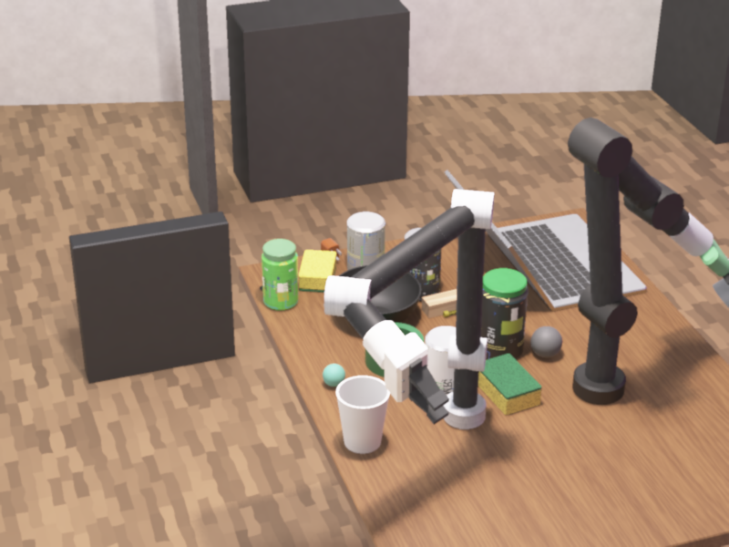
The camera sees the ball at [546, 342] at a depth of 2.58 meters.
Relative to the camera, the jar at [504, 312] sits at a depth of 2.53 meters.
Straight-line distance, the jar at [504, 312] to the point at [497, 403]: 0.16 meters.
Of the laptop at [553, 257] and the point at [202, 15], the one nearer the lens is the laptop at [553, 257].
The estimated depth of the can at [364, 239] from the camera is 2.78 meters.
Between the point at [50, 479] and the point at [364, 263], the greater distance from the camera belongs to the point at [50, 479].
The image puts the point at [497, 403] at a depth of 2.48 meters.
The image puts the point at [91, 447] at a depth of 3.84 meters.
